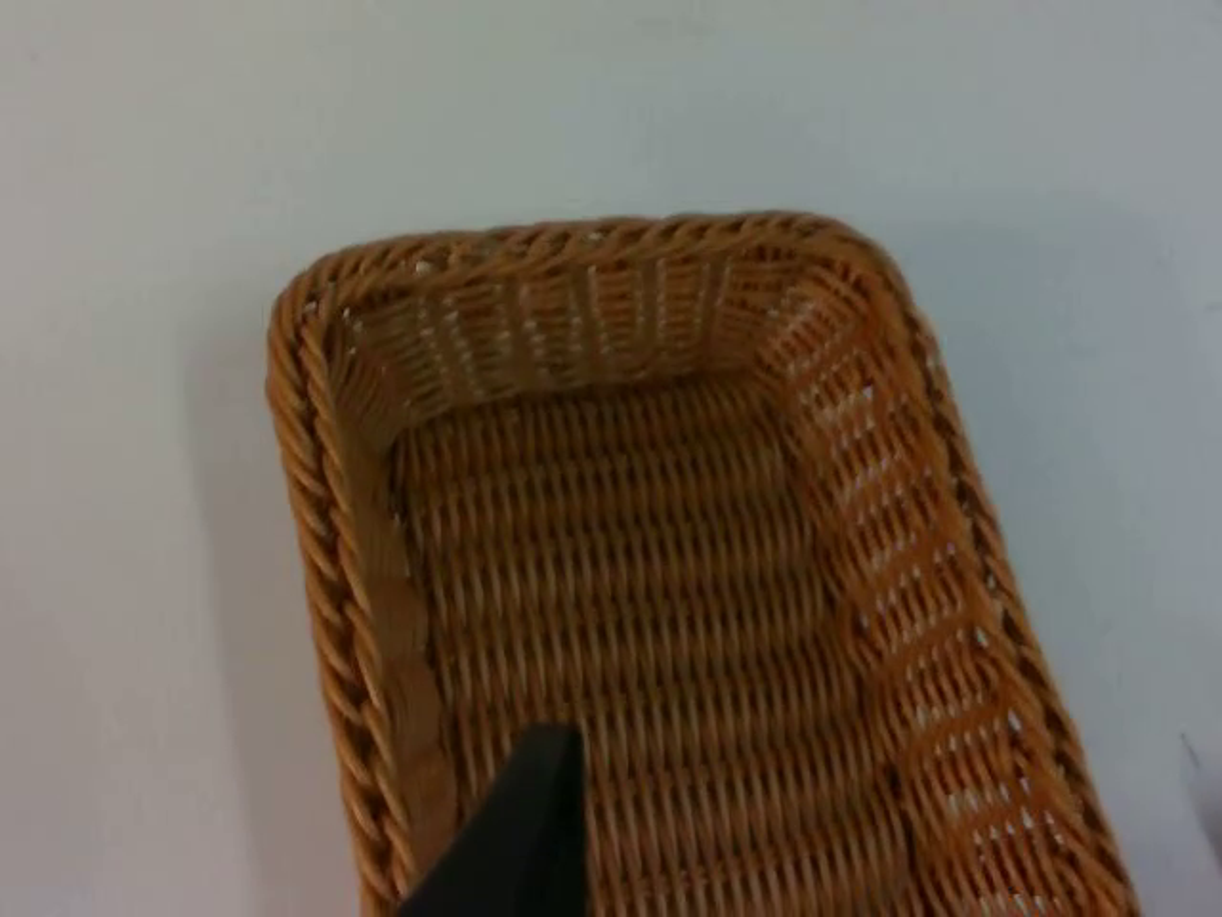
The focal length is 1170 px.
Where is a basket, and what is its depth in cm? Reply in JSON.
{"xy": [634, 482], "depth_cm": 36.5}
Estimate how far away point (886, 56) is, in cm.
48.8
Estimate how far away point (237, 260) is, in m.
0.383
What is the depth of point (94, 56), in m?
0.405
